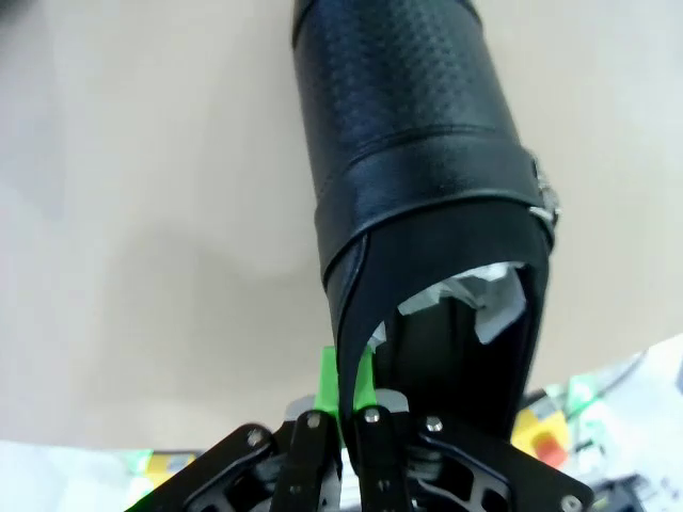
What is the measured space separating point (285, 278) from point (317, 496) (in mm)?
172

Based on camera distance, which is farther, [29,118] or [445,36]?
[29,118]

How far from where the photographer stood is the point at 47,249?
0.736 ft

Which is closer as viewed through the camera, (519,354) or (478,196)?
(478,196)

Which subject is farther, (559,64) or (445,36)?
(559,64)

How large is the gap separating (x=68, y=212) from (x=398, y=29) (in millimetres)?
235

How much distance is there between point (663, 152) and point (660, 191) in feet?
0.104

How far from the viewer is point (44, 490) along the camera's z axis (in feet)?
1.171

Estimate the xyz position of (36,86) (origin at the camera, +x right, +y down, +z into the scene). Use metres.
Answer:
(-0.210, -0.120, 0.185)

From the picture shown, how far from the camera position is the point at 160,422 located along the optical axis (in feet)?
0.912

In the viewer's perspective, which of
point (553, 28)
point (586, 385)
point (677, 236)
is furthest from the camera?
point (586, 385)

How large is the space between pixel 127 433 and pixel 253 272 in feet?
0.667

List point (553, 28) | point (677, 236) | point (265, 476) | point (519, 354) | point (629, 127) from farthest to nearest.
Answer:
point (677, 236), point (629, 127), point (553, 28), point (519, 354), point (265, 476)

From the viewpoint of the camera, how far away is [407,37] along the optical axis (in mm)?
113

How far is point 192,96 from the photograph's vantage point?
0.199 metres

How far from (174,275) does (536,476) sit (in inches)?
8.99

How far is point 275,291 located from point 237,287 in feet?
0.082

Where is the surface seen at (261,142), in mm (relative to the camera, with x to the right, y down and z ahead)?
(-46, -68, 210)

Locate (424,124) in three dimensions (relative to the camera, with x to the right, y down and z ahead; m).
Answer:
(0.023, -0.040, 0.106)

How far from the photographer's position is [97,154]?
20.6cm

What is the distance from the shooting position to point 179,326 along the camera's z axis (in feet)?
0.817

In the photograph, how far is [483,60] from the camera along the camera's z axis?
120 millimetres

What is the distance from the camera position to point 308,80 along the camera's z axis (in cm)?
13.4
